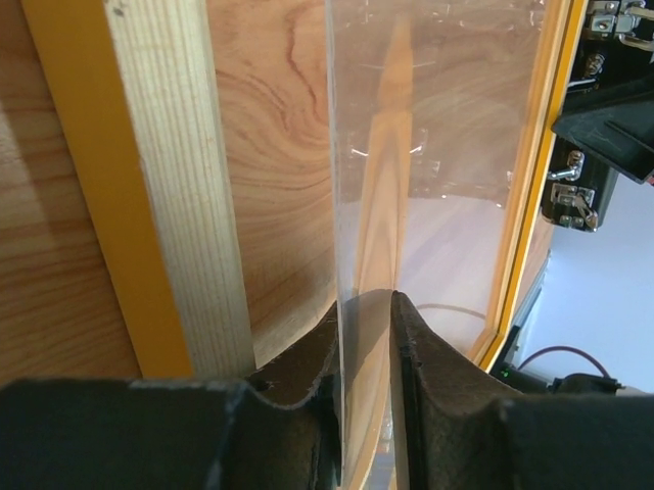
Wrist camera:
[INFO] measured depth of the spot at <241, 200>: 4.3 inches
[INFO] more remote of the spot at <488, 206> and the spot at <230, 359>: The spot at <488, 206>
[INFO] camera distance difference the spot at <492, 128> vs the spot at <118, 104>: 7.7 inches
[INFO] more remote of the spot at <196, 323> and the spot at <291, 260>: The spot at <291, 260>
